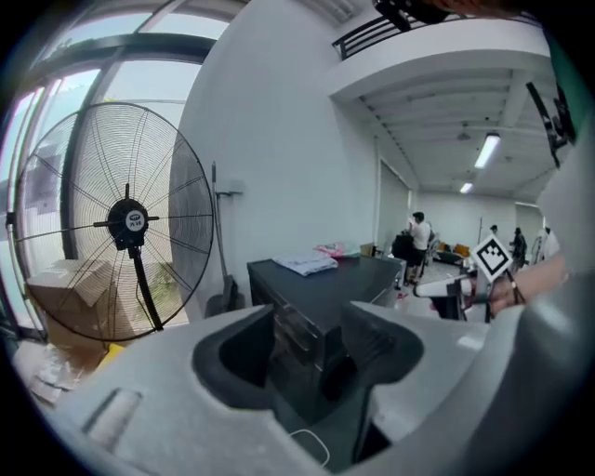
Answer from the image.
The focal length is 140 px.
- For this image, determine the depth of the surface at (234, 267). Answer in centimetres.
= 82.8
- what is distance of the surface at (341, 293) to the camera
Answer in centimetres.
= 41.2
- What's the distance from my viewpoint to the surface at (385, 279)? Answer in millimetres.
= 495
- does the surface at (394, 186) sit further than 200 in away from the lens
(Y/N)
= N
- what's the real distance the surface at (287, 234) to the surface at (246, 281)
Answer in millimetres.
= 449
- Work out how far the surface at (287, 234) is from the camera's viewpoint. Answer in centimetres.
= 106.5
